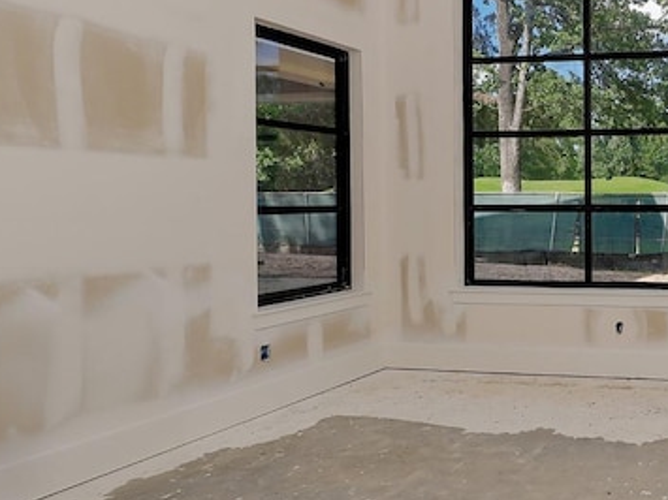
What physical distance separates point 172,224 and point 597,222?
10.0 ft

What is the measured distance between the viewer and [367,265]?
6.43 meters

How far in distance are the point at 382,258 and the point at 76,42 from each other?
3.11 metres

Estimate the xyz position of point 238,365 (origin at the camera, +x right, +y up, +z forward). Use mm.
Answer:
(-483, -588, 5007)

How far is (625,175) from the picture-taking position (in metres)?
6.21

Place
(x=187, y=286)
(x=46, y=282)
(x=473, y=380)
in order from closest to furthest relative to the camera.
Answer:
1. (x=46, y=282)
2. (x=187, y=286)
3. (x=473, y=380)

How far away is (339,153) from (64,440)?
2907mm

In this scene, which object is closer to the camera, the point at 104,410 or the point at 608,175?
the point at 104,410

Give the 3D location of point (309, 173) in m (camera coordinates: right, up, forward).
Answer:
(-0.14, 0.46, 5.86)

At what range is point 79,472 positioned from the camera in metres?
4.00

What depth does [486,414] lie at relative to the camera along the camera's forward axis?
5128 millimetres

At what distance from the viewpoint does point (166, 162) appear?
4.48 metres

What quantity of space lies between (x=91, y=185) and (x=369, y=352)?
285 centimetres

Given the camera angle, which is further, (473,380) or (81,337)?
(473,380)

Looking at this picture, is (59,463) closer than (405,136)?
Yes

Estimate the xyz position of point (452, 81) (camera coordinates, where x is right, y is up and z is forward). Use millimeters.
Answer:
(794, 1130, 6438)

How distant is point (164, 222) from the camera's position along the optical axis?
14.6ft

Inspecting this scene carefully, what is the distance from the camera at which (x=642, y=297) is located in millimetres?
6081

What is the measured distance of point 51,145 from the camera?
3818 mm

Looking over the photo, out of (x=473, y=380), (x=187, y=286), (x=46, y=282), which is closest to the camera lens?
(x=46, y=282)

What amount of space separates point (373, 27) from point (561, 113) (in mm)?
1388

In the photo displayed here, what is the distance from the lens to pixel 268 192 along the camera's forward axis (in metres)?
5.39

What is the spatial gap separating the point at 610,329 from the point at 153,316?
3.14 m
